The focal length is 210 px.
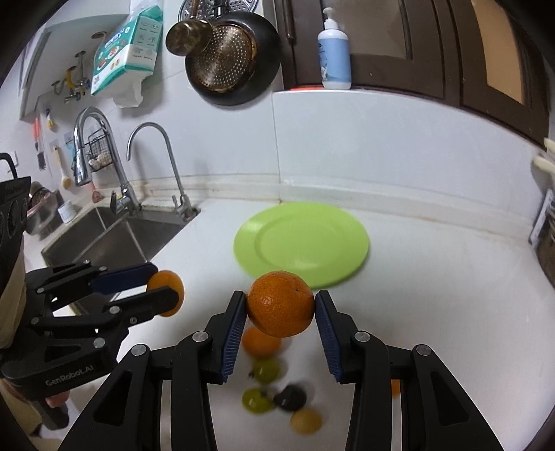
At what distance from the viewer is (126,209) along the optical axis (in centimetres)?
62.4

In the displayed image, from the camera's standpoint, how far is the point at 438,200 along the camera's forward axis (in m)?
0.359

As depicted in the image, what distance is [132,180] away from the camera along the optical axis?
2.139 ft

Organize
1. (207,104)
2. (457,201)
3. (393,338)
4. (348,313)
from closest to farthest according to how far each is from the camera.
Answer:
1. (393,338)
2. (348,313)
3. (457,201)
4. (207,104)

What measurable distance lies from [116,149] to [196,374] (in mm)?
702

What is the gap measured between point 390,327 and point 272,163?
15.49 inches

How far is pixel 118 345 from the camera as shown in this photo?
0.236 ft

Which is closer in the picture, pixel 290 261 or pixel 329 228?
pixel 290 261

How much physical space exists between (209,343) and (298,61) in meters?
0.510

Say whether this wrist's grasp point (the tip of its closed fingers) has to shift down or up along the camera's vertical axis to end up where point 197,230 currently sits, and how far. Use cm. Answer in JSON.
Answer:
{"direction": "up", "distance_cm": 5.4}

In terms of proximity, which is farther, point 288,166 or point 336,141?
point 288,166

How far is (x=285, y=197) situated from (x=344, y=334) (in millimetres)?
427

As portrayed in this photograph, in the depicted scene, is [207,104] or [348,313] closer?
[348,313]

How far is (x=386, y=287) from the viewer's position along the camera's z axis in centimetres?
26.9

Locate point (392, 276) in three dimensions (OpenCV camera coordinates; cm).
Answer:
(16.4, 5.5, 28.1)

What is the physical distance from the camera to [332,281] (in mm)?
266

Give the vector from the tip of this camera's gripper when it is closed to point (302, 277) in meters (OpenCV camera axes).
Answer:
(0.029, 0.016, 0.157)

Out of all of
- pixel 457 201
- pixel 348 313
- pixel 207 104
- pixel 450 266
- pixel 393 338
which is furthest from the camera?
pixel 207 104

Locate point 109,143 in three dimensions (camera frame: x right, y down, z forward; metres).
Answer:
(-0.510, -0.285, 0.438)

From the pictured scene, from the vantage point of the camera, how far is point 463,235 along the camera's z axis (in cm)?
33.2

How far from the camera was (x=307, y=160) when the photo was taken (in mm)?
426

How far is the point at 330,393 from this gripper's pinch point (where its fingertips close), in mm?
133

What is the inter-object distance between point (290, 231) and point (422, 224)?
0.278 meters

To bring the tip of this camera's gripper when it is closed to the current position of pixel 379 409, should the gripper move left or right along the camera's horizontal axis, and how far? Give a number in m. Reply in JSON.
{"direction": "right", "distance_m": 0.025}

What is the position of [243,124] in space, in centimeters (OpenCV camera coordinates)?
(-8.2, -25.1, 41.7)

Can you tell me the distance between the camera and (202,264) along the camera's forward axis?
1.116 ft

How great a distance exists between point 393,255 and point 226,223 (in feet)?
1.078
